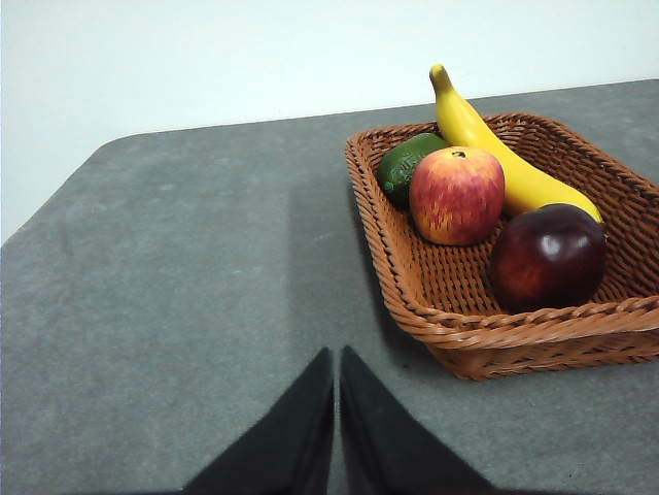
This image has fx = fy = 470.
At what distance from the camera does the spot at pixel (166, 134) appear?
0.692 meters
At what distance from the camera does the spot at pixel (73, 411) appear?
0.267 meters
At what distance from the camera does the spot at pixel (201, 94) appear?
0.677 meters
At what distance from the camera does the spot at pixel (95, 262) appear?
0.402 meters
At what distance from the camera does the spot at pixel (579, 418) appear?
0.239 meters
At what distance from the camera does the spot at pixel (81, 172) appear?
0.587 meters
